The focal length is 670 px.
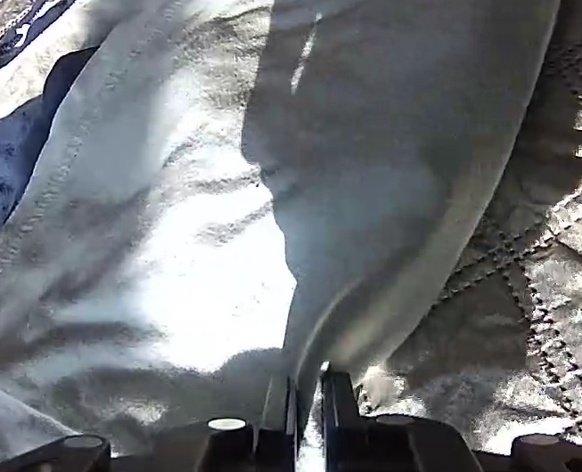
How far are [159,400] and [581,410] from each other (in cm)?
11.3

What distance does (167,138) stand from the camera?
0.224m

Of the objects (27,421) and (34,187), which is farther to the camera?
(34,187)

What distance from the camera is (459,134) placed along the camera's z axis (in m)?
0.175

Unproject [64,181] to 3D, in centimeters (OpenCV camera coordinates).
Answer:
(-8.7, -2.1, 24.6)

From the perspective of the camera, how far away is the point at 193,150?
212 millimetres

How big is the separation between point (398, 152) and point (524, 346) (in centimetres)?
6.1

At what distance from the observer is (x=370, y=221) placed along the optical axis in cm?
16.9

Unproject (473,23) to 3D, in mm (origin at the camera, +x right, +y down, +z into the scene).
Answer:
(56, -65, 191)

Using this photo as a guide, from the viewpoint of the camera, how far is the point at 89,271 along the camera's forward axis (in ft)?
0.710

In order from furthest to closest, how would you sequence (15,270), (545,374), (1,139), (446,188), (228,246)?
(1,139), (15,270), (228,246), (446,188), (545,374)

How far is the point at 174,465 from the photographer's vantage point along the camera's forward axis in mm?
87

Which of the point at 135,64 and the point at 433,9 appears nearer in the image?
the point at 433,9

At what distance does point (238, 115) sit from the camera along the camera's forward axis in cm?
21.0

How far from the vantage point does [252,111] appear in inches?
8.23

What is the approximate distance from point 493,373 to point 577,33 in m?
0.111

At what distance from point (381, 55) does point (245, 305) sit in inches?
3.43

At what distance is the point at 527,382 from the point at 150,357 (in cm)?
10.6

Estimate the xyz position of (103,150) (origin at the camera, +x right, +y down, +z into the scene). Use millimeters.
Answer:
(-71, -32, 243)

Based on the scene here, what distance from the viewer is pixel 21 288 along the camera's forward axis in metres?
0.228

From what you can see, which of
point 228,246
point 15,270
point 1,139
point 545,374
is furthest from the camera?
point 1,139

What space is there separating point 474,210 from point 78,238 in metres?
0.137

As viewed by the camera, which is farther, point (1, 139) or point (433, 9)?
point (1, 139)
